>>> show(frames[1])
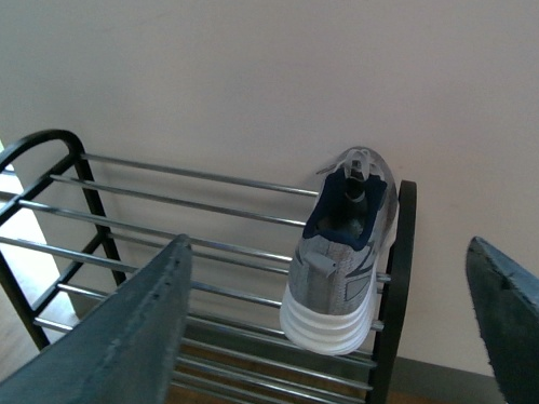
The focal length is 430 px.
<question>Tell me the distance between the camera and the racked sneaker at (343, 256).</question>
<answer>roughly 0.337 m</answer>
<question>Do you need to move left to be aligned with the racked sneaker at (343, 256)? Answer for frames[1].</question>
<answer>no</answer>
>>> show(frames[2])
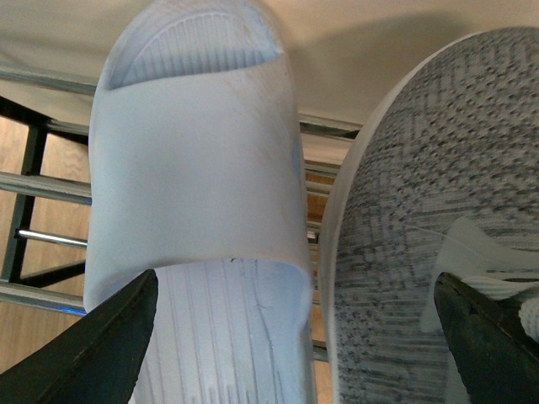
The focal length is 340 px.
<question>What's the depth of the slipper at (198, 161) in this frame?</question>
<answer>roughly 0.120 m</answer>
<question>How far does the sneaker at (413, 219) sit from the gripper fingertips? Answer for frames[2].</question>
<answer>roughly 0.044 m</answer>
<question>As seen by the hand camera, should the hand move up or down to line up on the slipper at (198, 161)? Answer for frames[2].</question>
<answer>up</answer>
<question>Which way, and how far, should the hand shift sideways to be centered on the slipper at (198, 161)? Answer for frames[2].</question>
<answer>left by 0.033 m</answer>
